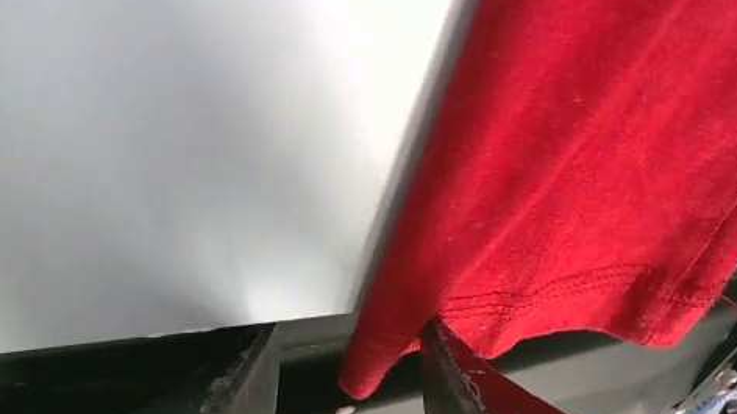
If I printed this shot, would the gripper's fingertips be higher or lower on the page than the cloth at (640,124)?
lower
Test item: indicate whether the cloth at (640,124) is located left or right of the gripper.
right
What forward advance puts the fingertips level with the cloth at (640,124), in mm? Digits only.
37
